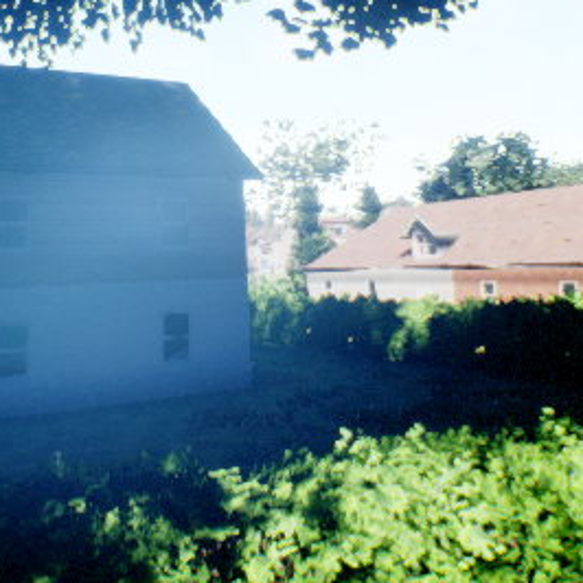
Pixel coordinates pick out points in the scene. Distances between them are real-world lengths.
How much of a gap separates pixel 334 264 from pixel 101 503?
4833cm

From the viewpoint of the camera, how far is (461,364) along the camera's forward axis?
90.5ft

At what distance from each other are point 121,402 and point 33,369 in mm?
2825

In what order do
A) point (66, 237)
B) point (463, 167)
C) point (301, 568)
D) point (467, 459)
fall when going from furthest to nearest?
point (463, 167) → point (66, 237) → point (467, 459) → point (301, 568)

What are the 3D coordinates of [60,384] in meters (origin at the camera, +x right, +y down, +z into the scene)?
(-6.58, 2.57, 19.95)

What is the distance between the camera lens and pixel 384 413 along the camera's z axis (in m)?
19.3

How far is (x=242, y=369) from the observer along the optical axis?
23.3 m

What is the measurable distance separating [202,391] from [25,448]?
23.9 ft

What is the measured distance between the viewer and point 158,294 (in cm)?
2157

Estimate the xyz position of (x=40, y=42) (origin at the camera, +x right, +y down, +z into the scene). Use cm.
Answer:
(-628, -620, 1624)

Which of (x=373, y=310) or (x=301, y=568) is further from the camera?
(x=373, y=310)

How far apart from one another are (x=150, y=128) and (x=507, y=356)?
14331 millimetres

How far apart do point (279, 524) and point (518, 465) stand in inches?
83.7

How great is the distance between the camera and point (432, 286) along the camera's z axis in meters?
45.6

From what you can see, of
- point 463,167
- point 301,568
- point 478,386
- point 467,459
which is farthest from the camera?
point 463,167

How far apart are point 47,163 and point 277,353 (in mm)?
15332

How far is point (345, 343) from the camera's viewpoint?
104 ft

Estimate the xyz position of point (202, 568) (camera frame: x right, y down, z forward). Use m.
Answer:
(-0.66, 1.90, 5.31)

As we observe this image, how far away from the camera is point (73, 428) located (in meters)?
17.8

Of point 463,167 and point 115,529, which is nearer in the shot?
point 115,529

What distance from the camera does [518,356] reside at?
25018mm

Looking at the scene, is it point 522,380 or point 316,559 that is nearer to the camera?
point 316,559

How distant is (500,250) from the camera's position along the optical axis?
138 ft
